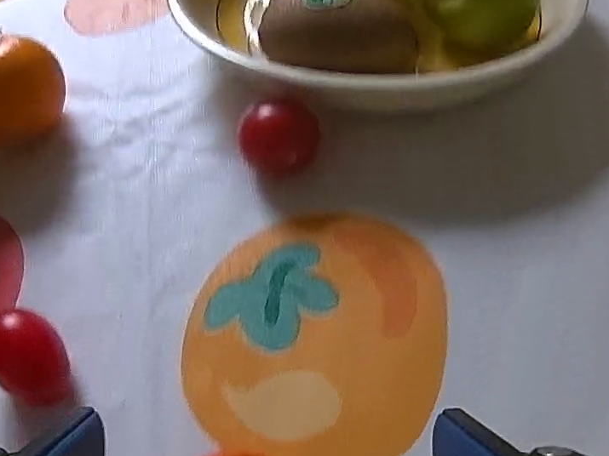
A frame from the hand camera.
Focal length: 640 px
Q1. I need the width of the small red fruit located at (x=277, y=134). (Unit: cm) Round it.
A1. approximately 3 cm

